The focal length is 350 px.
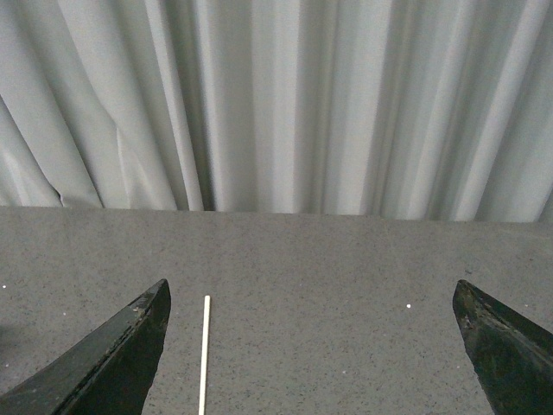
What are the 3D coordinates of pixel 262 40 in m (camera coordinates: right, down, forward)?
(-0.024, -0.283, 0.566)

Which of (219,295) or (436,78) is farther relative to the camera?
(436,78)

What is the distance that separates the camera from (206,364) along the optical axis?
398mm

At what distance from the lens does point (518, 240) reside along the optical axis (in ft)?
2.011

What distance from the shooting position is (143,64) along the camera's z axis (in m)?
0.566

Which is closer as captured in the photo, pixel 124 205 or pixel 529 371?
pixel 529 371

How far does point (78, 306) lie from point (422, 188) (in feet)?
1.999

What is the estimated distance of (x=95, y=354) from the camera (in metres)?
0.068

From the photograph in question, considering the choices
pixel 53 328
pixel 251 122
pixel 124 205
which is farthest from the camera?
pixel 124 205

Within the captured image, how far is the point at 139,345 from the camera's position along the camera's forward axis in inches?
3.15

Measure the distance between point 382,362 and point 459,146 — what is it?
1.470 feet

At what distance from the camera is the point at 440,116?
1.883 feet

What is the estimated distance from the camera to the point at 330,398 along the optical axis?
1.192 feet

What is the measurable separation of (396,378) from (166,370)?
260 mm

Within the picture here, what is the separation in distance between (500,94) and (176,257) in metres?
0.587

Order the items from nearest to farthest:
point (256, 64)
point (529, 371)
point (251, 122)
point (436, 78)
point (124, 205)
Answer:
point (529, 371) < point (436, 78) < point (256, 64) < point (251, 122) < point (124, 205)

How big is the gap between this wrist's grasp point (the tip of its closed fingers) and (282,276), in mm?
436

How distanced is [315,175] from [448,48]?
31.3 cm

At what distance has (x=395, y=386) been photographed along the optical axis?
1.227 feet

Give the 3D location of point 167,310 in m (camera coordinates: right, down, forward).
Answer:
(-0.031, 0.028, 0.097)

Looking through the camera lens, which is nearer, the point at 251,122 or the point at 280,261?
the point at 280,261

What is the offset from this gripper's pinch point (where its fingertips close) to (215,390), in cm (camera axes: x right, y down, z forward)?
(-7.4, 17.1, 27.0)

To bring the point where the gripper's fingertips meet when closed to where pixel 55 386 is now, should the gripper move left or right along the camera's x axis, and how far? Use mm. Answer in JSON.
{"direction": "left", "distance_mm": 47}

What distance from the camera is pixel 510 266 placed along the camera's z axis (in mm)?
550

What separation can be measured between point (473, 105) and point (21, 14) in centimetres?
74.3

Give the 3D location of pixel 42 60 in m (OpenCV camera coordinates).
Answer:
(-0.382, -0.248, 0.557)

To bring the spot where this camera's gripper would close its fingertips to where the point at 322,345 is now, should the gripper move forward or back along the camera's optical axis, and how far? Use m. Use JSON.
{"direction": "forward", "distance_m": 0.320}
